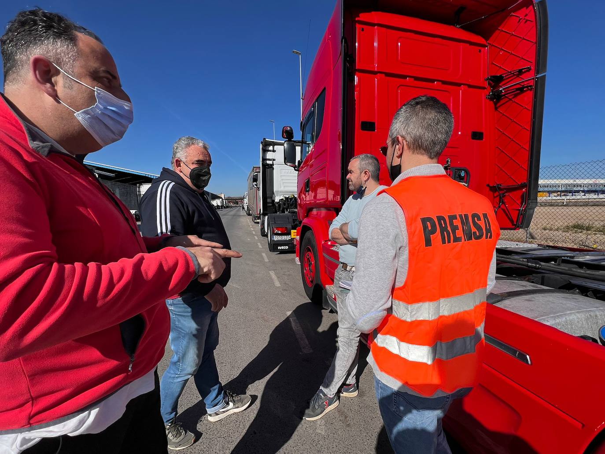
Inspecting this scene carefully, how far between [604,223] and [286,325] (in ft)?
56.7

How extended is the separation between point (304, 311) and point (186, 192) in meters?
2.85

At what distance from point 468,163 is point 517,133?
1.93 feet

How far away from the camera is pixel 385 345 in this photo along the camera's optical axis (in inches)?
44.6

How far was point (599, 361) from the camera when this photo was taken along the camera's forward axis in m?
0.92

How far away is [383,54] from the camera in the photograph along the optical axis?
290cm

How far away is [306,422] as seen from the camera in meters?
2.06

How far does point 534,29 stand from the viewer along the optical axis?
2857mm

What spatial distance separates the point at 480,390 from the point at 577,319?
1.86 ft

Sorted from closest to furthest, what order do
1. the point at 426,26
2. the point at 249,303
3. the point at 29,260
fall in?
the point at 29,260
the point at 426,26
the point at 249,303

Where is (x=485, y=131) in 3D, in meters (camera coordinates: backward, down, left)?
(-3.22, -1.11, -2.13)

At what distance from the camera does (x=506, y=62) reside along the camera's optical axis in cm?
308

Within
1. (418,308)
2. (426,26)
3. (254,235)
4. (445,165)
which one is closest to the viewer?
(418,308)

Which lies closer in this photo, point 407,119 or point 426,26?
point 407,119

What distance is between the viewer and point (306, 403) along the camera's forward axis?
2246 mm

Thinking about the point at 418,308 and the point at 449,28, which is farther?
the point at 449,28

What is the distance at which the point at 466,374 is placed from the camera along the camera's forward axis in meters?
1.11

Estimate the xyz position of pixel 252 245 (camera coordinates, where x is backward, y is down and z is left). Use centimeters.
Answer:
(-984, 67, 179)

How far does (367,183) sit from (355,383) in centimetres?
172

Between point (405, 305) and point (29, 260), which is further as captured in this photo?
point (405, 305)

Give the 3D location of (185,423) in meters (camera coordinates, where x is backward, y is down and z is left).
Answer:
(-2.05, 1.46, 0.87)

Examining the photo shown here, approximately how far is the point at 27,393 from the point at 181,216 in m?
1.05

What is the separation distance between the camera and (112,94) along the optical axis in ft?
3.09
